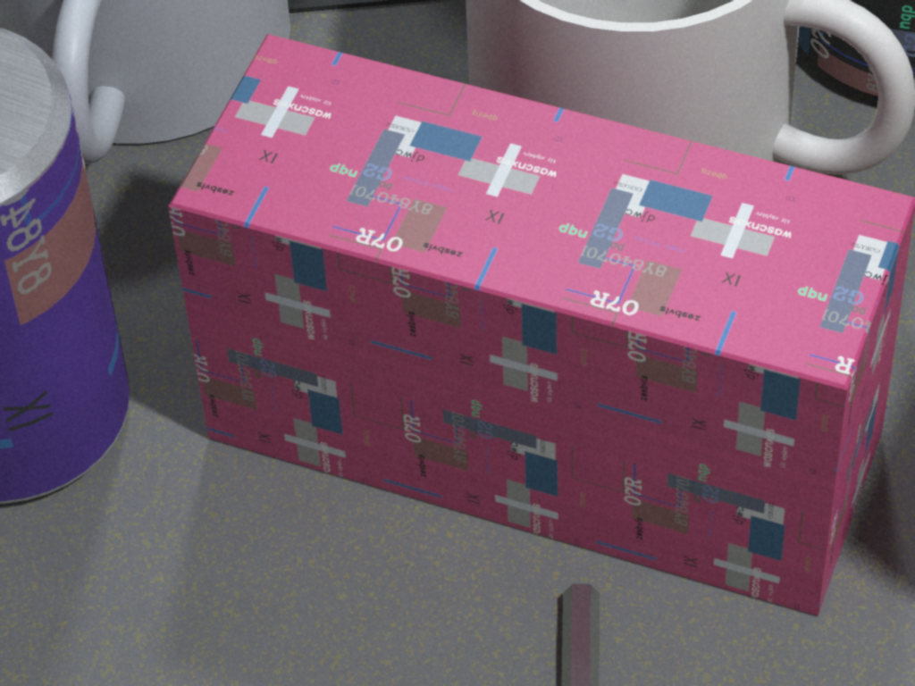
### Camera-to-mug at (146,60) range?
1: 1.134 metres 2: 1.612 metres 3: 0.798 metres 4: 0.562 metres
3: 0.798 metres

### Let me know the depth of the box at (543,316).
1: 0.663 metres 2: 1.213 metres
1: 0.663 metres

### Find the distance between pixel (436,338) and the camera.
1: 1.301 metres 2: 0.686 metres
2: 0.686 metres

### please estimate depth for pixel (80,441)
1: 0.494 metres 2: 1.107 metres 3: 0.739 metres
3: 0.739 metres

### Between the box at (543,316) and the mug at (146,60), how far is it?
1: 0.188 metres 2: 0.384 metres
1: 0.188 metres

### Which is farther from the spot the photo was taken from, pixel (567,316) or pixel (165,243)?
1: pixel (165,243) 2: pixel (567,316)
1: pixel (165,243)

